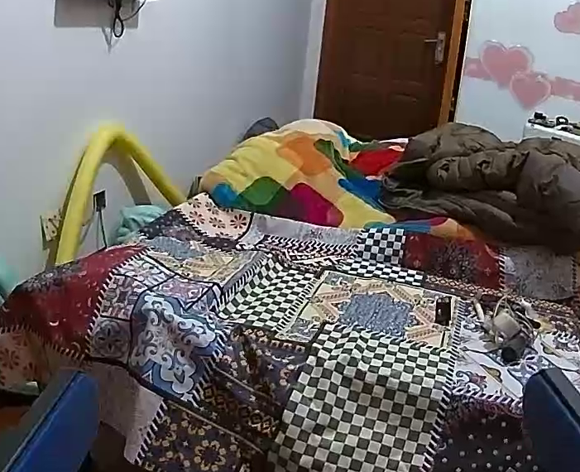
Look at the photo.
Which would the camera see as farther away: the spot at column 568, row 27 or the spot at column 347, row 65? The spot at column 347, row 65.
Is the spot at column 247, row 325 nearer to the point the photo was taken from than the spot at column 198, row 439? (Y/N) N.
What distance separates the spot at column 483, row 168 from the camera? About 99.2 centimeters.
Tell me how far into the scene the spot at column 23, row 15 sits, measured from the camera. About 116.4 centimeters.
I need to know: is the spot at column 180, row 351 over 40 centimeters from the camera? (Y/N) Y.
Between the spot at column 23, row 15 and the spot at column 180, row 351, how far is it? About 109.0 centimeters.
